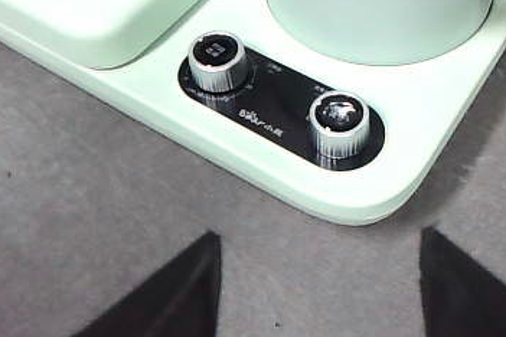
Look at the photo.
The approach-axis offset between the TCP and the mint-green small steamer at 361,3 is 25 centimetres.
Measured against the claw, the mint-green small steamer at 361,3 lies right.
